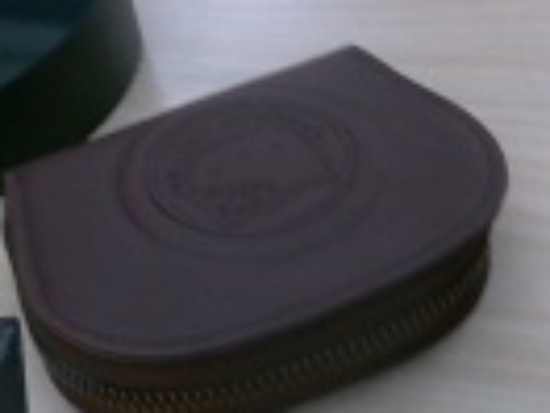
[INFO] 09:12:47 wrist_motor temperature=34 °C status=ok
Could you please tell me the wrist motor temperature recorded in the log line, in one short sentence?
The wrist motor temperature recorded is 34 °C.
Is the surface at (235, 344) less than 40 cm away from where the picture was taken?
yep
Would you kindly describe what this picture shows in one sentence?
A dark brown zipped case with a round embossed emblem rests on a pale surface, with parts of dark objects visible at the left edge.
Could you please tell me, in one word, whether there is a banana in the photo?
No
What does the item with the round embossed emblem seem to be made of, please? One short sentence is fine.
It seems to be made of leather or a leather-like material.
